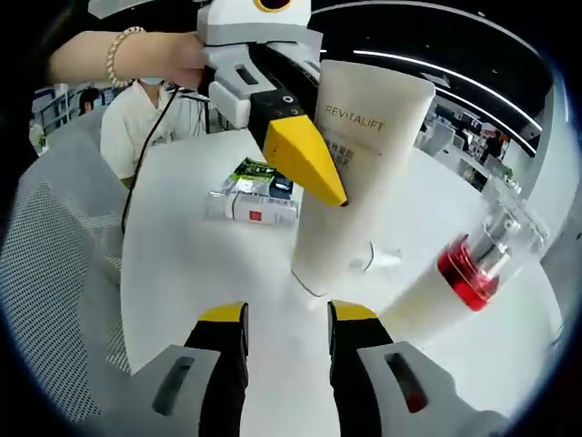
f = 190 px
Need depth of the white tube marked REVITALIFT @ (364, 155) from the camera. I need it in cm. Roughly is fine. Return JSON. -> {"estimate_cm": 8}
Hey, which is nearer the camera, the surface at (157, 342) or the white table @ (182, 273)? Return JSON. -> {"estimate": "surface at (157, 342)"}
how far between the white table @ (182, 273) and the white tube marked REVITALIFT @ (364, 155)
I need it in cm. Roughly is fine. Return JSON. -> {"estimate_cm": 20}
